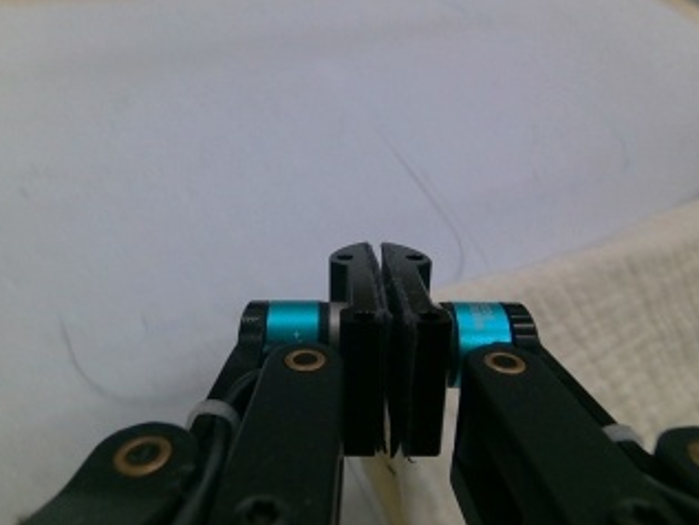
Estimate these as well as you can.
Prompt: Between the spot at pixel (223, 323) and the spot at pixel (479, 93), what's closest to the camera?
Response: The spot at pixel (223, 323).

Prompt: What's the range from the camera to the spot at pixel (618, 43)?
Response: 13.5 inches.

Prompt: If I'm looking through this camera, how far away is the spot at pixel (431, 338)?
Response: 3.1 inches.

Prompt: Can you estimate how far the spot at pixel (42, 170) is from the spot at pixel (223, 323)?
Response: 3.7 inches.

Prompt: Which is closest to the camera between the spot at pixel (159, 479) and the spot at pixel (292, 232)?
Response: The spot at pixel (159, 479).

